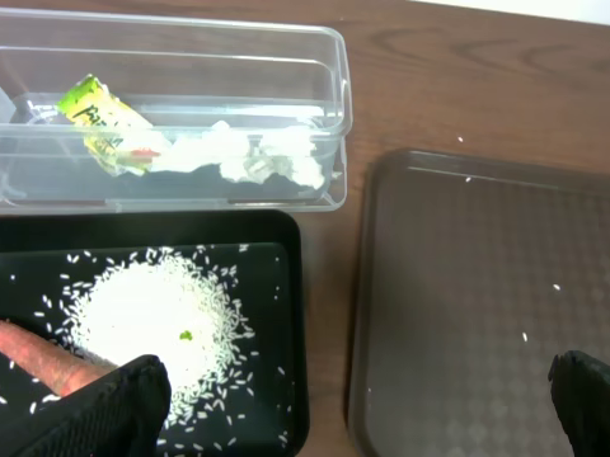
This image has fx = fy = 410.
distance from camera to the black tray located at (0, 246): 33.1 centimeters.
the black tray located at (0, 246) left/right of gripper: Left.
